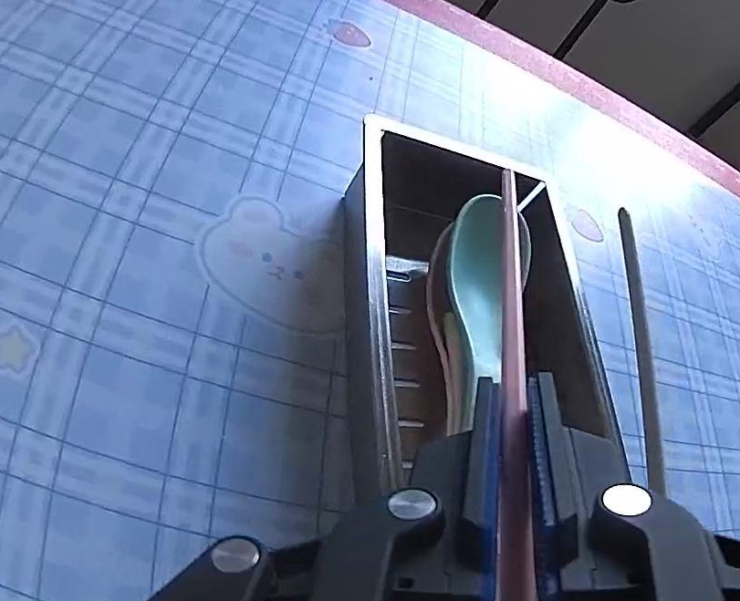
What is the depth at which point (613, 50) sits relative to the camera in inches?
43.73

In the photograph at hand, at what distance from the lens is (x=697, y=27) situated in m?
1.01

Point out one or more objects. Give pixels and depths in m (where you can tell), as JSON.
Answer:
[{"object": "steel utensil box", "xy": [373, 221], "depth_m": 0.194}, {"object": "pink chopstick", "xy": [515, 294]}, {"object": "thin stick", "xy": [642, 339]}, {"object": "teal spoon", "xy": [478, 266], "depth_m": 0.221}]

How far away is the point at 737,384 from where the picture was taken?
0.30 meters

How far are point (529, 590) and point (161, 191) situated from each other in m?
0.19

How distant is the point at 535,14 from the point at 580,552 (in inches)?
47.00

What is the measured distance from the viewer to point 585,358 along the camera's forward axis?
0.21 meters

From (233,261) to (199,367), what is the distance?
4.5cm

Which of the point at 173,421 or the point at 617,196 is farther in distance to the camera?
the point at 617,196

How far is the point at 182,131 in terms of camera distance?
22.9 cm

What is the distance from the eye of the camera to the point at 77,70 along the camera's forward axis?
218 mm

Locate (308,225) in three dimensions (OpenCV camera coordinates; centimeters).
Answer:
(-2.6, -3.1, 23.4)

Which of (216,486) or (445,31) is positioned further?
(445,31)

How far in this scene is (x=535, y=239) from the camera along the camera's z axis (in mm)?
247

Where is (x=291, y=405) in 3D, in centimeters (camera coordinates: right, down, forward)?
(-2.8, 3.6, 19.3)

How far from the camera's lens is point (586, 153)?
13.96 inches

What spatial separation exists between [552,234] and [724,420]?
0.17 metres

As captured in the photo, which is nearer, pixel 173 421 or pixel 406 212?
pixel 173 421
